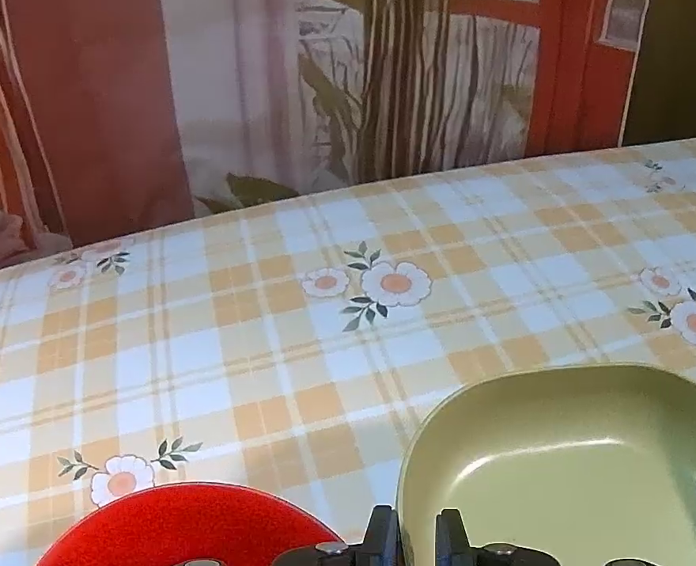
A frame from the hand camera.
Input: Let me know the depth of the surface at (405, 63).
Output: Around 435 millimeters
Input: From the camera, how far is the surface at (439, 255)?
Output: Around 347 millimeters
Input: Give the depth of the surface at (660, 516) relative to the camera.
Output: Around 179 millimeters
Input: From where the camera stands, is the surface at (202, 467) or the surface at (152, 261) closer?
Output: The surface at (202, 467)
Input: Find the distance between the surface at (185, 427) and the camera.
Output: Around 258 millimeters
Input: How far is the surface at (252, 437) from where the picture was taken?
Output: Around 253 millimeters
